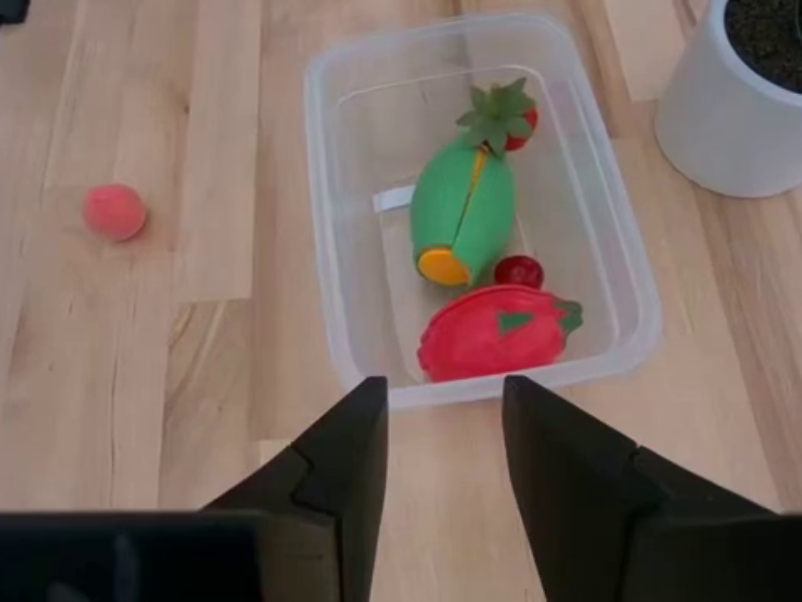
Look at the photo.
Moving straight along its axis, the tool tip reaches the level of the small strawberry seen at (500, 119) after 18.4 cm.
The left/right displacement of the red toy seen at (497, 333) relative to the tool tip is 2.9 cm to the right.
Along the camera's viewing axis, the red toy seen at (497, 333) is 23.3 cm out.
Horizontally, the small strawberry seen at (500, 119) is offset from the gripper to the right.
